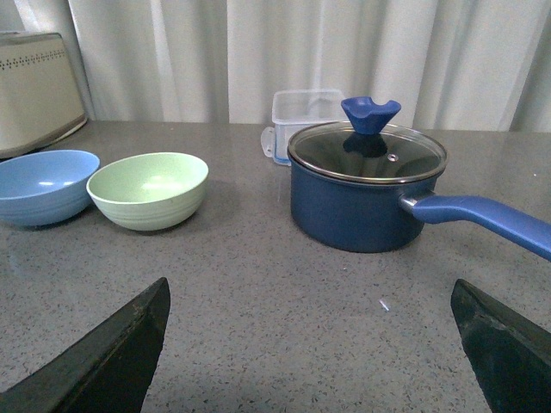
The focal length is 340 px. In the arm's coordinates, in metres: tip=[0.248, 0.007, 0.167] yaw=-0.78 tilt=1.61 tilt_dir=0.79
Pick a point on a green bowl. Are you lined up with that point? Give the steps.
Green bowl: pixel (150, 191)
Going straight down, the gripper lands: below the image
Error right in the image ≈ -0.179 m
Error up in the image ≈ 0.331 m
Image right, in the arm's axes = (cos(yaw), sin(yaw)) = (cos(-0.78), sin(-0.78)) = (0.711, -0.703)
Image up, in the arm's axes = (-sin(yaw), cos(yaw)) = (0.703, 0.711)
Move = error right · image right + error up · image up = -0.179 · (0.711, -0.703) + 0.331 · (0.703, 0.711) = (0.105, 0.361) m
New position = tip + move = (0.248, 0.007) + (0.105, 0.361) = (0.353, 0.368) m
Length of the move = √(0.105² + 0.361²) = 0.376 m
Lined up (within 0.02 m)? 0.376 ≥ 0.02, so no
